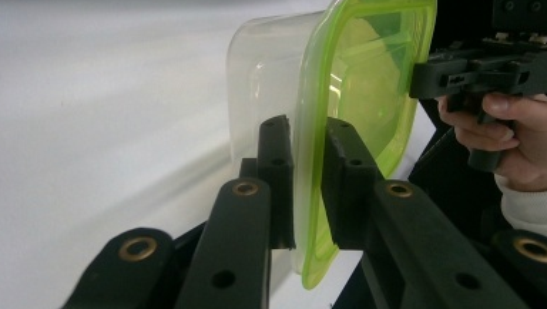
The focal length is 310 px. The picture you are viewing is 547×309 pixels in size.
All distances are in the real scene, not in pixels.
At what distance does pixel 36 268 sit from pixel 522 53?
0.33m

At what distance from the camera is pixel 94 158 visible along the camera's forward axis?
6.49 inches

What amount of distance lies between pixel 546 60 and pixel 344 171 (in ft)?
0.71

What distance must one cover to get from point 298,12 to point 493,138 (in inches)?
9.79

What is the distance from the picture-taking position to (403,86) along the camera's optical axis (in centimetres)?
21.3

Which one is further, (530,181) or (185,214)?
(530,181)

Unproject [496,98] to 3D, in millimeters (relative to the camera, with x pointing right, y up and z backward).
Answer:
(162, 40, -217)

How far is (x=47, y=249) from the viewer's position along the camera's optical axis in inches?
5.46

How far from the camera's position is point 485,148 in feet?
0.89

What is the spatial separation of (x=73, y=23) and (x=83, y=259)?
0.446 feet

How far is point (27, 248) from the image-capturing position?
134 mm

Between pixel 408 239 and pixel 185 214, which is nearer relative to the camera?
pixel 408 239

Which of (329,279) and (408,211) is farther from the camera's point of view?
(329,279)

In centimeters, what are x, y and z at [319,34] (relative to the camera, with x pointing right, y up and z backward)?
(1.5, 3.7, -9.6)

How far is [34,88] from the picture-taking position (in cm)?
15.9

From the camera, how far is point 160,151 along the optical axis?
0.623 feet

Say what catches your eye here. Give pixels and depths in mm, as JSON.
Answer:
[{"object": "yellow-green lid", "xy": [369, 80], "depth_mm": 187}]

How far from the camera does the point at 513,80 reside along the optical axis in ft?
0.62
